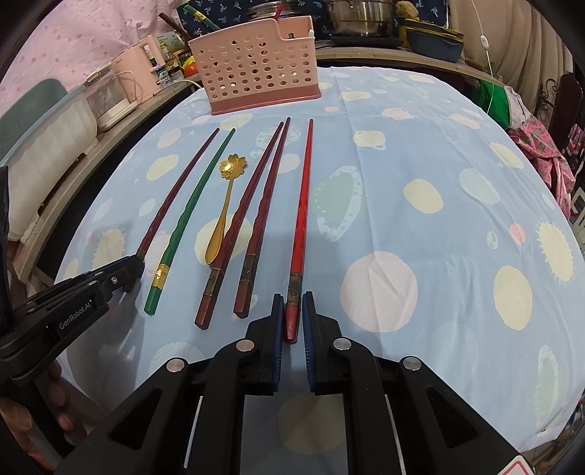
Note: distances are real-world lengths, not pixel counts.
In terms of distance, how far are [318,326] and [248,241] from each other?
0.087 m

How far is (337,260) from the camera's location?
137mm

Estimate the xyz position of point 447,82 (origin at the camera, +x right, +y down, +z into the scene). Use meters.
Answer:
(0.558, -0.596, 0.514)

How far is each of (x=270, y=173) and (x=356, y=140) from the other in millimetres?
94

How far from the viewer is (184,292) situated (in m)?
0.142

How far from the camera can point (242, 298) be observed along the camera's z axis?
0.129m

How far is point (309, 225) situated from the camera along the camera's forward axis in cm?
15.6

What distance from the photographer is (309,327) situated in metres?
0.090

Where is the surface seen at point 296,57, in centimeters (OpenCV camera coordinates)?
(0.4, -27.4, 24.5)

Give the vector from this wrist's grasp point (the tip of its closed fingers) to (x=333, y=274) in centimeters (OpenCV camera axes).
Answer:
(2.2, -1.9, 0.3)

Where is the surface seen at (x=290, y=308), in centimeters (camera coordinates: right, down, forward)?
(-0.2, 3.5, 12.3)

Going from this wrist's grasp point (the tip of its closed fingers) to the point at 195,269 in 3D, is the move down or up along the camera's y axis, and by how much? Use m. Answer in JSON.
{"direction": "up", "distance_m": 0.019}

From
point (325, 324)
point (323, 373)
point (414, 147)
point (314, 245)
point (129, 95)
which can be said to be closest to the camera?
point (323, 373)

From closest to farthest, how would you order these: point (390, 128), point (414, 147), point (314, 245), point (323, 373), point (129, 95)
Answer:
point (323, 373) → point (314, 245) → point (414, 147) → point (390, 128) → point (129, 95)

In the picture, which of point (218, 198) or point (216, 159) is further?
point (216, 159)

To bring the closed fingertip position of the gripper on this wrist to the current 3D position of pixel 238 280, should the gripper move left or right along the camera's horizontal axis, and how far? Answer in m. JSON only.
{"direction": "left", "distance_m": 0.036}

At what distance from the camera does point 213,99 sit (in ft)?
0.986

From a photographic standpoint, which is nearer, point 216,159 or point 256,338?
point 256,338

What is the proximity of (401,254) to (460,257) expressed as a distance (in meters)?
0.044

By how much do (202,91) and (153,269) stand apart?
521 millimetres

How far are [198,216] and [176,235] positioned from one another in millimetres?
25

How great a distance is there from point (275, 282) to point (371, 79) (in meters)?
0.438

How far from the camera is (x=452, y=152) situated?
17.9 centimetres

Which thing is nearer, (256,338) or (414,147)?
(256,338)

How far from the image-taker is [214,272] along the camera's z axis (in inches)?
5.63

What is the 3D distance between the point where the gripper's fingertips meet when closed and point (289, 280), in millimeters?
17

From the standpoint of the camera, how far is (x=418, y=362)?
0.062m
